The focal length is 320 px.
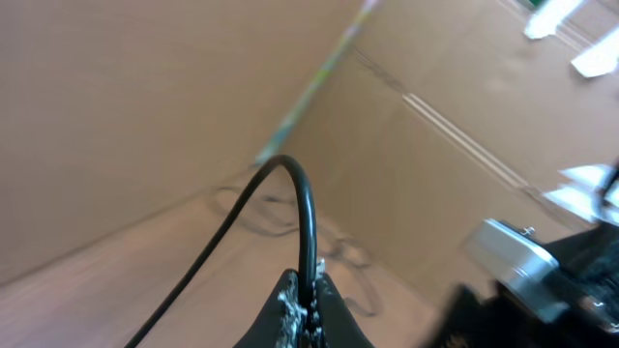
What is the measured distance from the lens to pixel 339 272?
83.4cm

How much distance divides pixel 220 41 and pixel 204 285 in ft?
1.389

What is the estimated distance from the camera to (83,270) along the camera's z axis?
481mm

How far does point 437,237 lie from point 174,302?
2.297 ft

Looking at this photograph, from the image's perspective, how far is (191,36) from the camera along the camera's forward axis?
1.293 feet

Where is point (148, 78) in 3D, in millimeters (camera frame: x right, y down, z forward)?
(-199, -118, 384)

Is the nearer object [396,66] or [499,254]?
[499,254]

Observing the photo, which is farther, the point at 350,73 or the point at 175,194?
the point at 350,73

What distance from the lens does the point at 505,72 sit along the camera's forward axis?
747mm

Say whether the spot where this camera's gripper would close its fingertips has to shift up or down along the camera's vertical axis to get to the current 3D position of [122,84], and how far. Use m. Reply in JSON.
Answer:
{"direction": "up", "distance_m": 0.137}

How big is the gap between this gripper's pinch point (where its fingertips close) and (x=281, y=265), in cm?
66.7

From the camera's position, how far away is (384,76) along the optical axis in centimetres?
84.9

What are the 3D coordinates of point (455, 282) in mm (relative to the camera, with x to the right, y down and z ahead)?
(420, 315, 908)

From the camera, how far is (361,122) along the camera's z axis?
0.899 metres

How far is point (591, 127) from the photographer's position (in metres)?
0.711

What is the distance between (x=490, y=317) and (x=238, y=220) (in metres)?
0.630

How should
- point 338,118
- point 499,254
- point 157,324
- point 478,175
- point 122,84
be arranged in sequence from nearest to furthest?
point 499,254, point 122,84, point 157,324, point 478,175, point 338,118

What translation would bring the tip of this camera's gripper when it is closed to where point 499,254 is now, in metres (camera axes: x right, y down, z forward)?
(0.097, 0.007, 0.063)

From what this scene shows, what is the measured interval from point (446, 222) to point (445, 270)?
14.7 centimetres

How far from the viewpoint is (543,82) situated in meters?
0.725

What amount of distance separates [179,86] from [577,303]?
467mm

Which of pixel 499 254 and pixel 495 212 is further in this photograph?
pixel 495 212

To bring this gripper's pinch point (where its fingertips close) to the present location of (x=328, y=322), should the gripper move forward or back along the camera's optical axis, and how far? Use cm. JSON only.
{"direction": "back", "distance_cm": 3.3}

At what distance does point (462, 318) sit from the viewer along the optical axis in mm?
207

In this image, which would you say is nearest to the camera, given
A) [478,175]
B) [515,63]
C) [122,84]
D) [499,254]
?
[499,254]

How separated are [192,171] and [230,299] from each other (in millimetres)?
269

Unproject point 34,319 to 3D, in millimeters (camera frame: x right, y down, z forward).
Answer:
(-358, 188, 404)
